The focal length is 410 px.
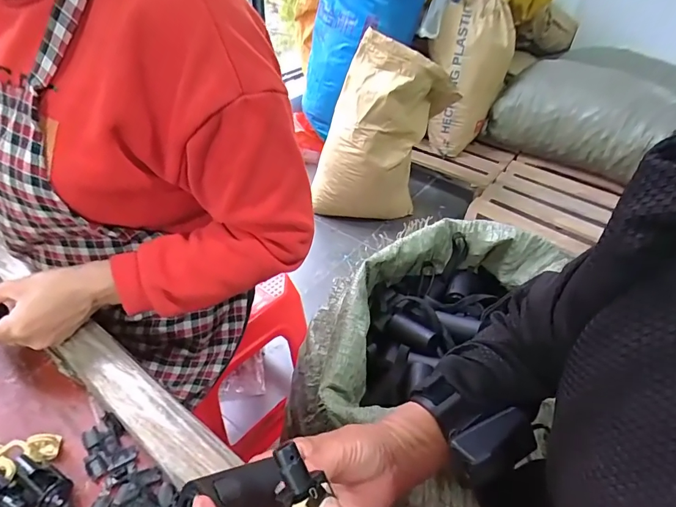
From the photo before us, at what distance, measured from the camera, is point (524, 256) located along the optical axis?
1.928 ft

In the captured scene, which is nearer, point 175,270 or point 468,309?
point 175,270

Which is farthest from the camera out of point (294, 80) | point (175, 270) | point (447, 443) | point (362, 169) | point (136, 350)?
point (294, 80)

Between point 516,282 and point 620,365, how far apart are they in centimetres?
41.5

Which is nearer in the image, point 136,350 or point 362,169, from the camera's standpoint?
point 136,350

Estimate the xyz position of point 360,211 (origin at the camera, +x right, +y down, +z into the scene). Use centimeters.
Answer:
(9.0, -17.1, 165.6)

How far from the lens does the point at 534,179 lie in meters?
1.734

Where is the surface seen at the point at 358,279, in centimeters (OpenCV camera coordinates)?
(2.5, 3.2, 50.7)

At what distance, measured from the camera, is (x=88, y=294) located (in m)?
0.399

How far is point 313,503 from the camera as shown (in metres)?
0.197

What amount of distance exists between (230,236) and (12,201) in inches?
7.66

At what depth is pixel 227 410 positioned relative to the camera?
110.1cm

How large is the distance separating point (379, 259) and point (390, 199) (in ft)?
3.652

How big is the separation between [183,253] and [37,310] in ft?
0.450

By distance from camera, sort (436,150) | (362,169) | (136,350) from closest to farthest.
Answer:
(136,350), (362,169), (436,150)

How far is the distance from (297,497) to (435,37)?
167.9cm

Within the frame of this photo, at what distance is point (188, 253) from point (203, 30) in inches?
8.05

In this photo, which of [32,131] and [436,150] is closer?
[32,131]

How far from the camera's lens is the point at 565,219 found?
1.554 m

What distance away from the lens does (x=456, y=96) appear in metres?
1.427

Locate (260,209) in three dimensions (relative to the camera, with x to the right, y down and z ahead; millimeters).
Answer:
(-75, -42, 398)

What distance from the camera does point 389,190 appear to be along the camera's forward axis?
158.6 centimetres

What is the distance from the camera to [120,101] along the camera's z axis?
33.0 cm
